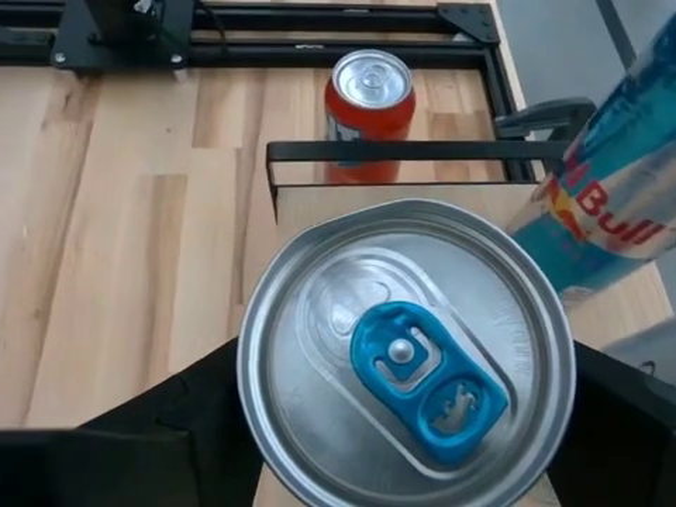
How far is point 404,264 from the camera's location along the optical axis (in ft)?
0.27

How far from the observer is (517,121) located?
1.369 feet

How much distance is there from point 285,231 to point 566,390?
0.17m

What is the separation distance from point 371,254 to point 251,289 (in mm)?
300

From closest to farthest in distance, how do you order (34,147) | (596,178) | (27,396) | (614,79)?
1. (596,178)
2. (27,396)
3. (34,147)
4. (614,79)

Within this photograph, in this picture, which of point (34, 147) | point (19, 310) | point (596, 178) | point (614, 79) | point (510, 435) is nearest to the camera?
point (510, 435)

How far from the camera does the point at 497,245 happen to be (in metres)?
0.08

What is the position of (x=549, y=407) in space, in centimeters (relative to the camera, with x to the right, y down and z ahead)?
(3.5, 2.5, 7.3)

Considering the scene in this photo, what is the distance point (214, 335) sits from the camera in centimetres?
35.6

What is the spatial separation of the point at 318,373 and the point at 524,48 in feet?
6.31

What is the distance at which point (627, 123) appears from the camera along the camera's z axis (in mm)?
129

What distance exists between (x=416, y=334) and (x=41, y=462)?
5.6 centimetres

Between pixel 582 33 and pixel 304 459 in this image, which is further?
pixel 582 33

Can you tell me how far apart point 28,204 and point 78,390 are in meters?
0.17

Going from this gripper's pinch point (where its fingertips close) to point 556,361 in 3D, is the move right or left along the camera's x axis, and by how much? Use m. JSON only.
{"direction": "right", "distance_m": 0.022}

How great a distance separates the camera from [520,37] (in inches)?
67.37

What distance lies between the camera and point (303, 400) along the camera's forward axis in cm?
7.7

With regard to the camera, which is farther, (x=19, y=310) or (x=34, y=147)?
(x=34, y=147)

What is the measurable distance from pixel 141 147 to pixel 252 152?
10.2 centimetres

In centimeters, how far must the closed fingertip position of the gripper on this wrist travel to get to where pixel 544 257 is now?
10.6

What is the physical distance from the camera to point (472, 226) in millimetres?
83

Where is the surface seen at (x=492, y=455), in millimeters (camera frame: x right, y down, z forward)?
(25, 33, 73)

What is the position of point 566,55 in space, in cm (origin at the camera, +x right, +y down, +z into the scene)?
(86.1, -74.4, 167.8)

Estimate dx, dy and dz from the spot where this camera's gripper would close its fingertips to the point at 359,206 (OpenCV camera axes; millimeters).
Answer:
(-4, -44, 128)

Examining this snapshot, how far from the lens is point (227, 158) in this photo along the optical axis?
0.43m

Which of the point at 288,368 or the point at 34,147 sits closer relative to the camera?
the point at 288,368

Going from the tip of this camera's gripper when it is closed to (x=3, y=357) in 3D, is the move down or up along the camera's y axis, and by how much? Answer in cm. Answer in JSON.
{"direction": "down", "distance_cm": 5.7}
